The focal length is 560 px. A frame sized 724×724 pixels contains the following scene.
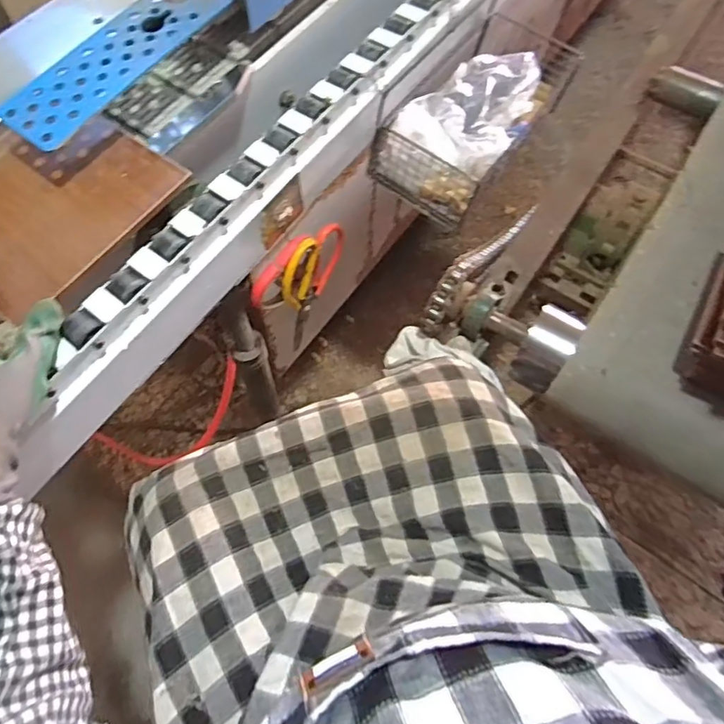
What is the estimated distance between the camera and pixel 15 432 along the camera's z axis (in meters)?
0.358

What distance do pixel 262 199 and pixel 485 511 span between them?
362 millimetres

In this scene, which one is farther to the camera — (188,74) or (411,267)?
(411,267)

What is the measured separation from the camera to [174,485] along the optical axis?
576mm

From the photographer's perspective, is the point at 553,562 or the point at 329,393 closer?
the point at 553,562

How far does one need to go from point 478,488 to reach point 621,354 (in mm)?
249

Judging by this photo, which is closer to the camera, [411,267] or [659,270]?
[659,270]

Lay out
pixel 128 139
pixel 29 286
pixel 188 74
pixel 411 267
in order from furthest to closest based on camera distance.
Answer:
pixel 411 267 → pixel 188 74 → pixel 128 139 → pixel 29 286

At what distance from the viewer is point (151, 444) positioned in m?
1.328

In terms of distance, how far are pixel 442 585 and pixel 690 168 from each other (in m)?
0.663

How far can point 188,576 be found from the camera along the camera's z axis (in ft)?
1.747

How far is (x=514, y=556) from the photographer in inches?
21.15

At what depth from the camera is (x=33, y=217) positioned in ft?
1.459

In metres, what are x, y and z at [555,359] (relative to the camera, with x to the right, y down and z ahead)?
(0.224, -0.007, 0.697)

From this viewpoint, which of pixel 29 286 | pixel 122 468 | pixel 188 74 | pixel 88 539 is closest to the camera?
pixel 29 286

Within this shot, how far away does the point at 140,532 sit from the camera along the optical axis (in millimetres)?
580

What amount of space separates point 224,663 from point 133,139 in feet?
1.547

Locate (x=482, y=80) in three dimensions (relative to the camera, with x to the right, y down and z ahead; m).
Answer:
(0.153, -0.365, 0.703)

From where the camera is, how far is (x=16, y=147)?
472 mm

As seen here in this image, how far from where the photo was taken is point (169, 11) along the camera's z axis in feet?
1.554

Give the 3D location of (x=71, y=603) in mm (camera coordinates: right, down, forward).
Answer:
(-577, 470, 1109)

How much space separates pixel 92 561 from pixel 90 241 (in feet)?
3.111

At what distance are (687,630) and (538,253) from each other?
90.2 centimetres
